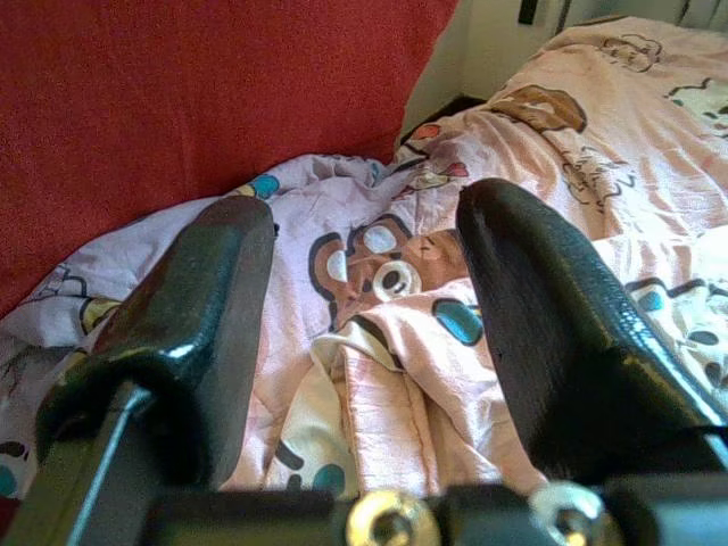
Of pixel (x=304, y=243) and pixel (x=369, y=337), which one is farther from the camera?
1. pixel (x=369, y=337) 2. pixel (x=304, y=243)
2.
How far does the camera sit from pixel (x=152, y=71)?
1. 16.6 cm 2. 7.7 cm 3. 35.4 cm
3.
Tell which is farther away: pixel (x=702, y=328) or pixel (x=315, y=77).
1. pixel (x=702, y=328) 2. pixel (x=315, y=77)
2.
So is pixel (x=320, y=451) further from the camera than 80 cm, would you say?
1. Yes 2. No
2.
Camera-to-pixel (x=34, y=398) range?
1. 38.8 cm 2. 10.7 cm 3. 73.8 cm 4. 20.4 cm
1.
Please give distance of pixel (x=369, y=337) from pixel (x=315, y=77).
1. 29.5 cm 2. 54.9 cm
1.
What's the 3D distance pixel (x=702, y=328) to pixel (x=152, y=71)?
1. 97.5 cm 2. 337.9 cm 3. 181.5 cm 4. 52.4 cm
4.
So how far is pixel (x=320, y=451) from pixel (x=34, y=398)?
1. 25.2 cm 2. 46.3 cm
1.
